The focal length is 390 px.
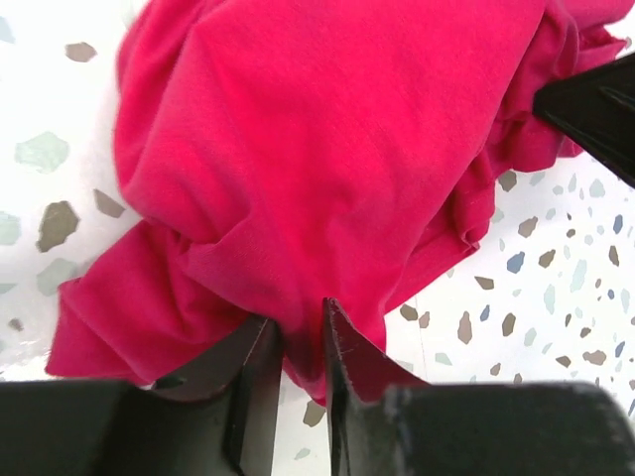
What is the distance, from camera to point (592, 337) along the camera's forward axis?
11.84 inches

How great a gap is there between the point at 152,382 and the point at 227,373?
3.34 inches

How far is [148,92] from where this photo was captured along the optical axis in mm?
139

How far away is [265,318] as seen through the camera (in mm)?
116

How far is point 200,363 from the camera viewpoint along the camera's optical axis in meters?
0.084

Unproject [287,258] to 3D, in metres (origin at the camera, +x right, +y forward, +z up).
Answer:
(-0.013, 0.139, -0.006)

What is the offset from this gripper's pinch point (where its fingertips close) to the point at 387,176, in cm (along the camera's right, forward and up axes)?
(3.3, 0.2, 5.0)

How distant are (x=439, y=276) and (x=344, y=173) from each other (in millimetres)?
109

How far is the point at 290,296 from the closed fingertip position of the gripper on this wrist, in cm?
1.3

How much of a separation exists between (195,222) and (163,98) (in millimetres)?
43

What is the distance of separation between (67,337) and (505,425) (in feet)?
0.516

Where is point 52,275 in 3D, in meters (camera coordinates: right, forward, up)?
(-0.106, 0.149, -0.013)

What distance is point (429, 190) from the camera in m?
0.159

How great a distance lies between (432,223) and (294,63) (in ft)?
0.391

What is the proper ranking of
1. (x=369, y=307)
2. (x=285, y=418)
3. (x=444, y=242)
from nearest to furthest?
(x=369, y=307), (x=285, y=418), (x=444, y=242)

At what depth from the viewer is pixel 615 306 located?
1.024 feet

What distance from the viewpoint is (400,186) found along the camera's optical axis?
0.504ft

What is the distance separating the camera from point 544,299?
273 millimetres

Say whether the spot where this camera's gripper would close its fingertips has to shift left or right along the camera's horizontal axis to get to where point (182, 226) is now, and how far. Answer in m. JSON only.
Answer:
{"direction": "left", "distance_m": 0.040}

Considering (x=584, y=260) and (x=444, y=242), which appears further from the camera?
(x=584, y=260)

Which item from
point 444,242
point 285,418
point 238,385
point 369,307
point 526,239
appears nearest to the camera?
point 238,385

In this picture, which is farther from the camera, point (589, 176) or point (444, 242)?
point (589, 176)

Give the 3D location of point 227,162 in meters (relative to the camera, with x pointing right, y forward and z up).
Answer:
(-0.031, 0.127, 0.026)

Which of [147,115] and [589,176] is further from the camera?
[589,176]

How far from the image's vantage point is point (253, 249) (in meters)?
0.130

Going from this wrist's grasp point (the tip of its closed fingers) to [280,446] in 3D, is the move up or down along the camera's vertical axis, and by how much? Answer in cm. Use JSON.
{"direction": "down", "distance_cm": 7.9}
